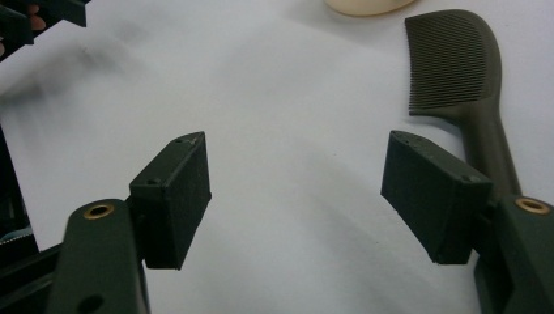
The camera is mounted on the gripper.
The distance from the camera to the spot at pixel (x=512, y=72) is 174mm.
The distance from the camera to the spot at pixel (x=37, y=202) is 240mm.
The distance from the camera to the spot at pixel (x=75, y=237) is 61mm.
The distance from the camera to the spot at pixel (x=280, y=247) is 157mm.
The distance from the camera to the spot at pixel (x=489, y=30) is 190mm.
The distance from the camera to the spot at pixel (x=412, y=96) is 183mm.
